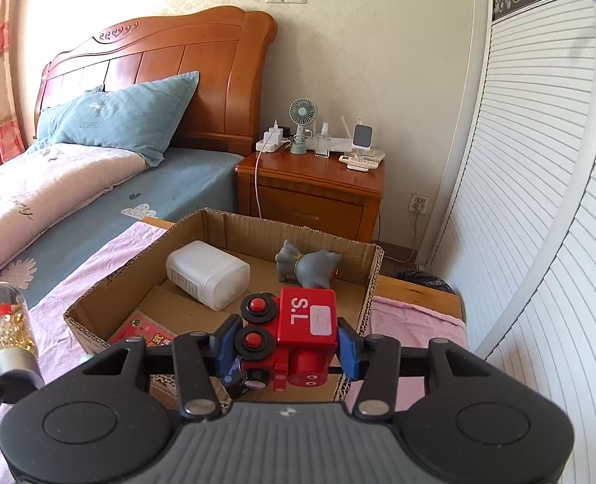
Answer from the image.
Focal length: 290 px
Tell me how far into the scene pixel 195,113 sits, measured from the camera. Use a full sentence.
=> Relative to the camera, pixel 195,113 sits at a depth of 1.063 m.
What's the camera's distance to the red toy train near 298,331? Use a full sentence.
=> From the lens, the red toy train near 298,331 is about 0.122 m away.
Need the closer of pixel 179,262 and pixel 231,126 to the camera. Use a full sentence.
=> Weighing pixel 179,262 against pixel 231,126 for camera distance, the nearer is pixel 179,262.
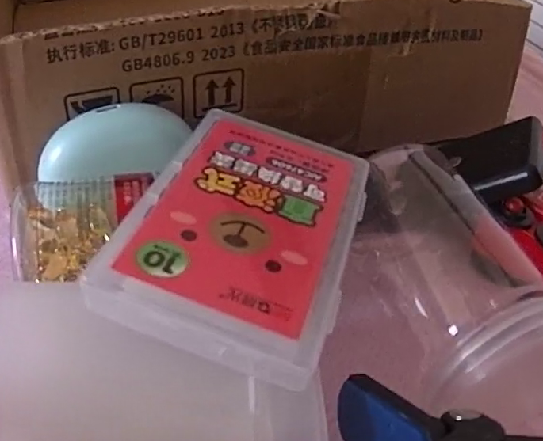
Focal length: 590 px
Tell me how far into the scene the frosted plastic box near 135,420 sits, measured from the camera. Use a full sentence.
=> Relative to the camera, the frosted plastic box near 135,420 sits at a depth of 0.114 m.
What's the camera's distance to the open cardboard box near 238,55? Use a full sentence.
=> From the lens, the open cardboard box near 238,55 is about 0.215 m away.
Need the closer of pixel 382,306 and the pink label near 226,252 to the camera. Use a full sentence.
=> Weighing pixel 382,306 against the pink label near 226,252 for camera distance, the nearer is the pink label near 226,252.
